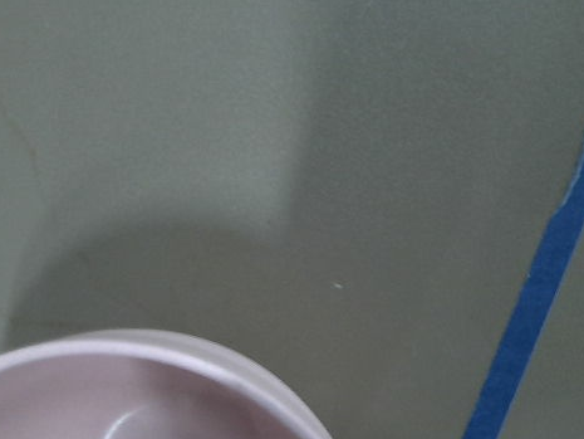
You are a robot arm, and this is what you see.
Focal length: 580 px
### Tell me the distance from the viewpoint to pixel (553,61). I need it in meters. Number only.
0.173

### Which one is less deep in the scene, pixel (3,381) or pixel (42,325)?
pixel (3,381)

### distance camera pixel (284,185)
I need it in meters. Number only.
0.178

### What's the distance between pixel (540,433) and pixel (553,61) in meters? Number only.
0.114

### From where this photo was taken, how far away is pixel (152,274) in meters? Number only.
0.181

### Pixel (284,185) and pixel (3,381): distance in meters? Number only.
0.096

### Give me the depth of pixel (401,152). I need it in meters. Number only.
0.176

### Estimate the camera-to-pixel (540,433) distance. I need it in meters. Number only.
0.178

